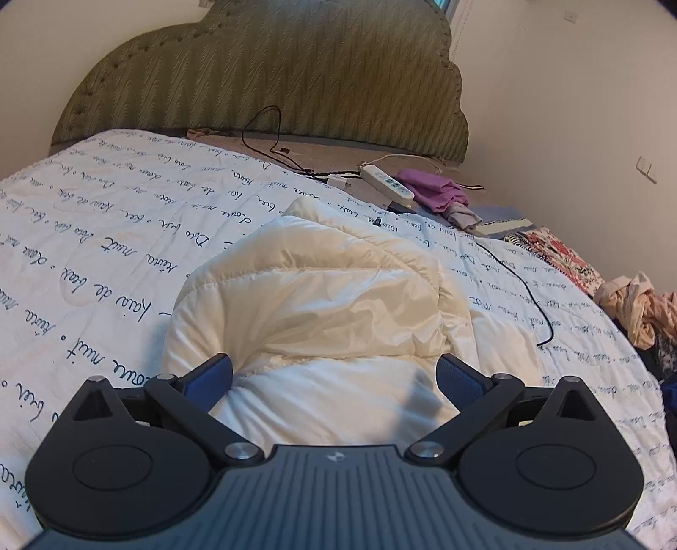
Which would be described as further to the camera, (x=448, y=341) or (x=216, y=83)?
(x=216, y=83)

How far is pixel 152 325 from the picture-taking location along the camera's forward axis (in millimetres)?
248

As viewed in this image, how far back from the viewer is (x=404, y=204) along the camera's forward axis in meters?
0.852

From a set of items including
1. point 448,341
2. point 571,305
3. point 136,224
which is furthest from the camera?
point 571,305

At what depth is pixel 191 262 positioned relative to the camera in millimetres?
330

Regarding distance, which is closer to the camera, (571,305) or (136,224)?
(136,224)

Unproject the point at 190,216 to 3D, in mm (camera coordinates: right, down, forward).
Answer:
(-197, -87, 395)

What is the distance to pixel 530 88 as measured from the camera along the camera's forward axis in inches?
57.98

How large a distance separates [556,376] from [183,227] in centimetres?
57.3

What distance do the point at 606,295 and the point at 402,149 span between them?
1206 millimetres

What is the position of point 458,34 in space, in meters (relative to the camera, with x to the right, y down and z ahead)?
(0.652, -1.286, 1.187)

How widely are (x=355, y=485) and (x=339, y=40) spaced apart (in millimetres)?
1229

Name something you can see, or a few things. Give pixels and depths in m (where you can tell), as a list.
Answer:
- white power strip [387, 181]: 0.899 m
- white bedspread [106, 237]: 0.306 m
- cream quilted puffer jacket [313, 305]
- purple garment [432, 188]: 0.927 m
- padded green headboard [271, 72]: 0.848 m
- floral cloth [559, 258]: 0.973 m

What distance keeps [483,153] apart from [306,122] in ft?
4.647

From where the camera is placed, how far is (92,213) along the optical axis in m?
0.330

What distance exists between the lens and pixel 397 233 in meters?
0.568

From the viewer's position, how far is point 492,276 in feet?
1.842

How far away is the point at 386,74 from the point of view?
3.702 feet
